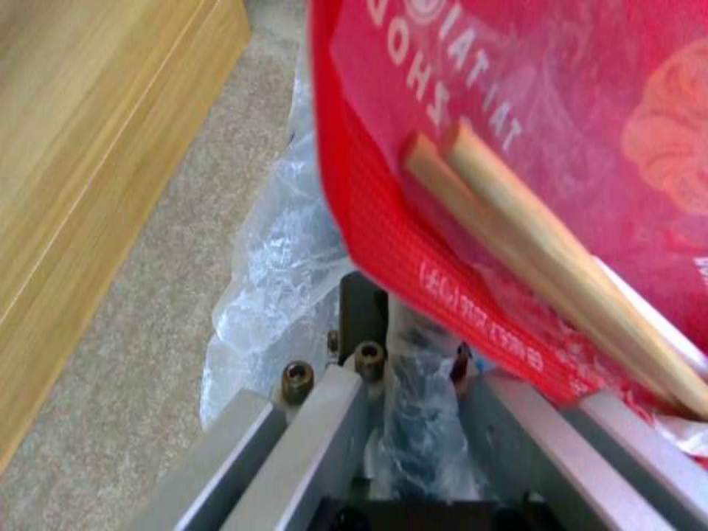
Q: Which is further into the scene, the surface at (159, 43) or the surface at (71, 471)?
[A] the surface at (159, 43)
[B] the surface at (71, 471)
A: A
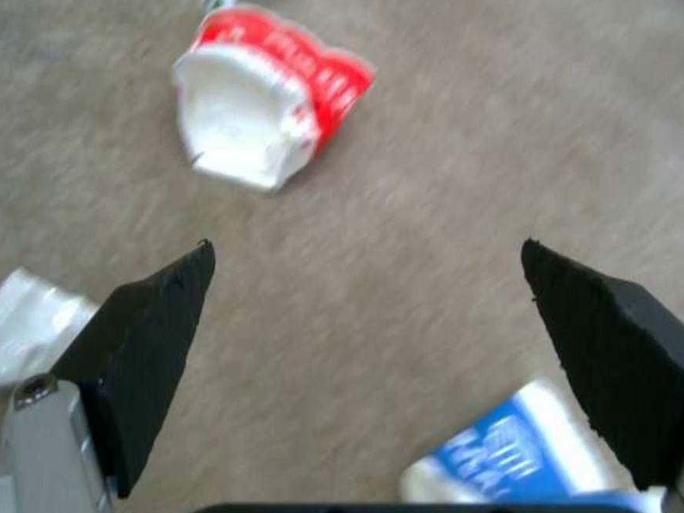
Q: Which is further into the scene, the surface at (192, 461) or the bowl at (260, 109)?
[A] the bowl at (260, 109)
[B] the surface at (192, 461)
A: A
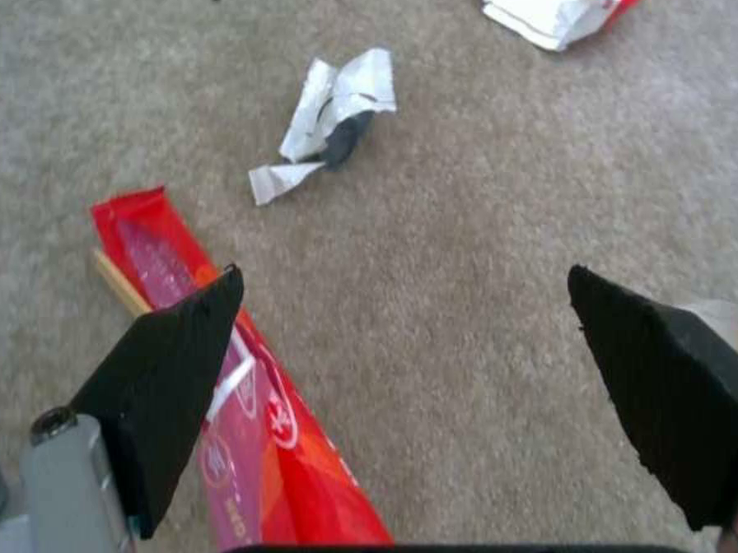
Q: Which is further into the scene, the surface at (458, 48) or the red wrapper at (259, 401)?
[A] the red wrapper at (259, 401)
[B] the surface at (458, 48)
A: B
